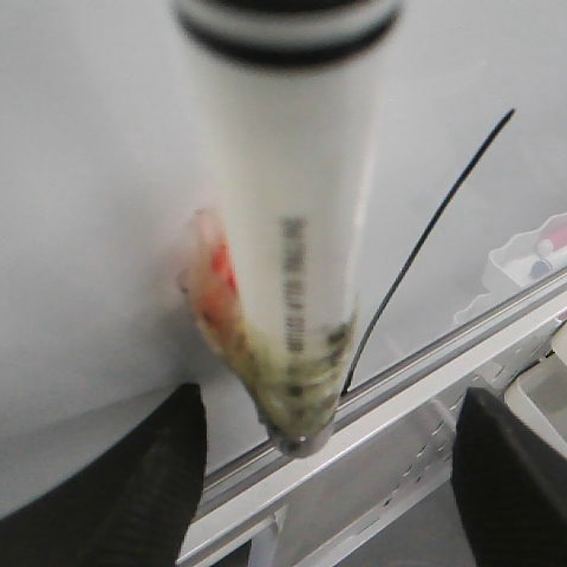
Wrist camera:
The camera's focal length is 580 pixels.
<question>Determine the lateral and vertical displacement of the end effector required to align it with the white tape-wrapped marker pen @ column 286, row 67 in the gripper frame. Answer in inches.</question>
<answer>left: 0.2, up: 2.7</answer>
